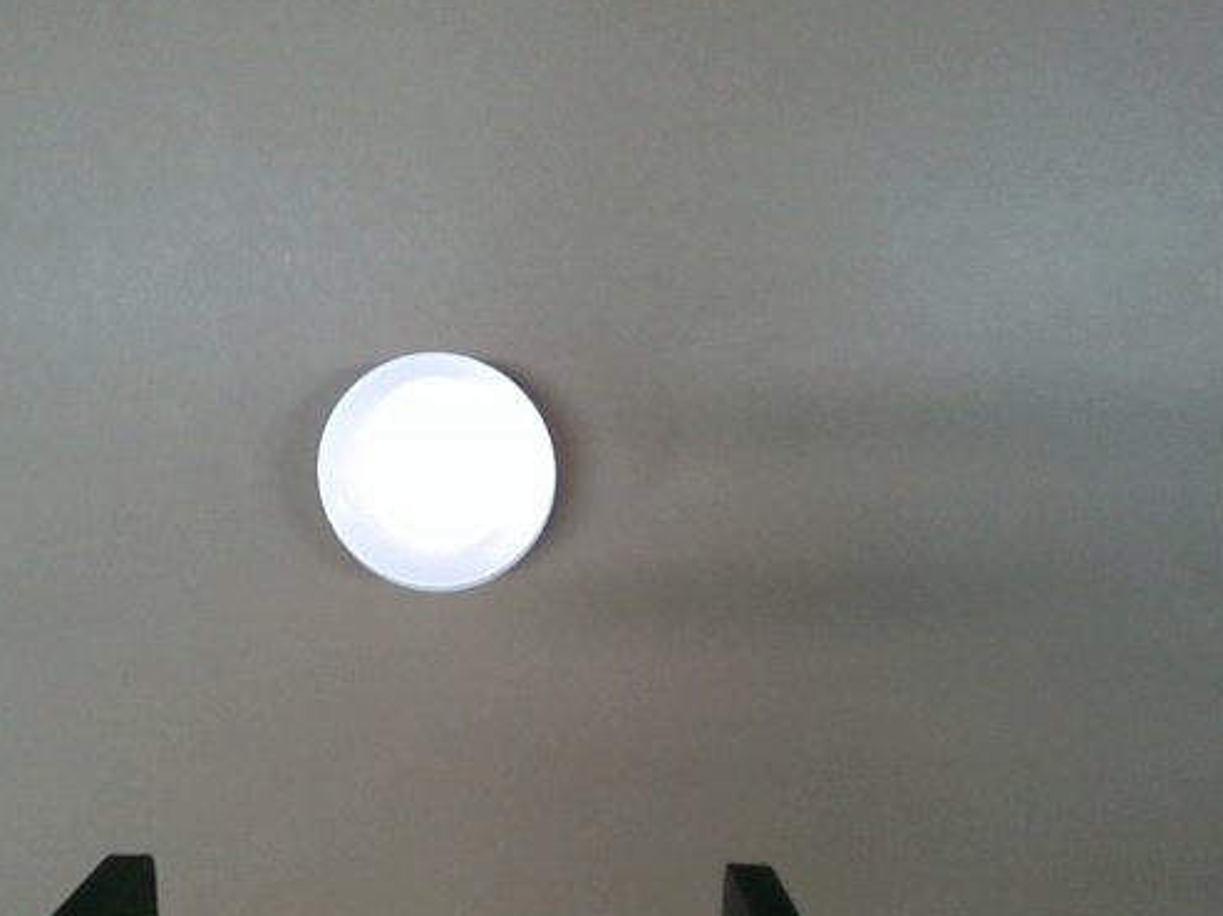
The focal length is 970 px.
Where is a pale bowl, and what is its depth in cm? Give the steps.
Pixel: (437, 472)
Edges: (316, 472), (556, 472)
Span in the image = 556 - 316 = 240 px
Real span ≈ 12.7 cm
Depth = focal length · real span / span in the image = 970 · 12.7 / 240 = 51.3 cm
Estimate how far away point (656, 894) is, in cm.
56.9
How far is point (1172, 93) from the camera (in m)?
0.48
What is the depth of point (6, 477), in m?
0.53
